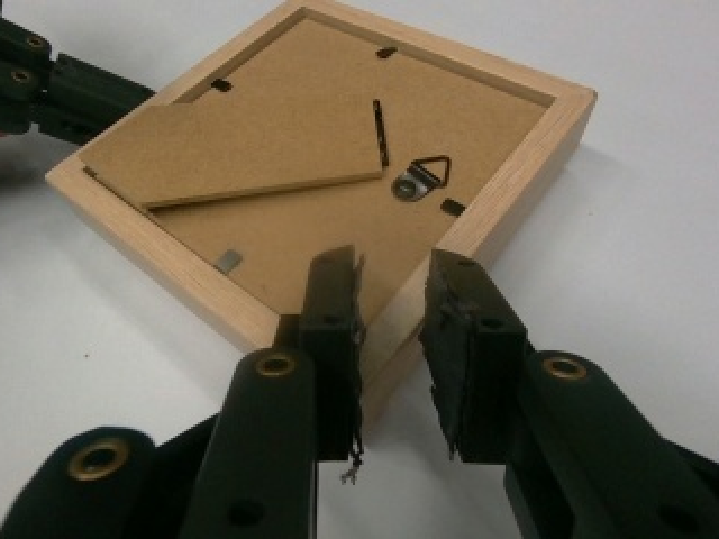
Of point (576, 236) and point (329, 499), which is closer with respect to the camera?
point (329, 499)

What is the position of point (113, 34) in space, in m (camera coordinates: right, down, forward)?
(-0.125, -0.119, 0.242)

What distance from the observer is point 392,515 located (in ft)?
0.38

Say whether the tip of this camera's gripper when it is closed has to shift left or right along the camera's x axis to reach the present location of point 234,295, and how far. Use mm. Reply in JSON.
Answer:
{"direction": "left", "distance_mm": 31}

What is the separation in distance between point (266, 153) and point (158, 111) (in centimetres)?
4.6

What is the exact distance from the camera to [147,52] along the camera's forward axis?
9.06 inches

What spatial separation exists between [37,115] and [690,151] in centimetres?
22.0

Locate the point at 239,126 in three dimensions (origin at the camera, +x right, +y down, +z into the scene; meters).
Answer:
(-0.035, -0.042, 0.141)

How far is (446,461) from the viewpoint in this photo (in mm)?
120

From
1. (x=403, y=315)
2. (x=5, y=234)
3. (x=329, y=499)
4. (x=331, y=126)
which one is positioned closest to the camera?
(x=403, y=315)

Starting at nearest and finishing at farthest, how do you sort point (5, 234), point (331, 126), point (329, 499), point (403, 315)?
1. point (403, 315)
2. point (329, 499)
3. point (331, 126)
4. point (5, 234)

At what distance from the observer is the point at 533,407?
0.07 m

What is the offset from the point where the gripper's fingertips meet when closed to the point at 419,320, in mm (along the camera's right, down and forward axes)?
(7, 3, -17)

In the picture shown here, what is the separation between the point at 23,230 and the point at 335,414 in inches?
6.26

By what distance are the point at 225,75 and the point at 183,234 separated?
7.8 centimetres

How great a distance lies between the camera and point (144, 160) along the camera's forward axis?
0.436 ft

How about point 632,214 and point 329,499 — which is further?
point 632,214

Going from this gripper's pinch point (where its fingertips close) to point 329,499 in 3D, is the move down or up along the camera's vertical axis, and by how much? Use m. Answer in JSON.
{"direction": "down", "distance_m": 0.049}

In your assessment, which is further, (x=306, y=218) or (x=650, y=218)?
(x=650, y=218)

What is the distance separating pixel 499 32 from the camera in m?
0.21

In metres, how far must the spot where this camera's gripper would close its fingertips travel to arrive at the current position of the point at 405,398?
0.03

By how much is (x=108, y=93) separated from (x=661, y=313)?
18.6 centimetres

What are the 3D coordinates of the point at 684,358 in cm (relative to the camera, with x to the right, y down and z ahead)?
(8.5, 2.3, 13.0)

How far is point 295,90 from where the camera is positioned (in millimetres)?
162

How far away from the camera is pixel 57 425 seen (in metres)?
0.13

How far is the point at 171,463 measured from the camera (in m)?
0.06

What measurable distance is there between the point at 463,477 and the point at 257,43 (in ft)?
0.51
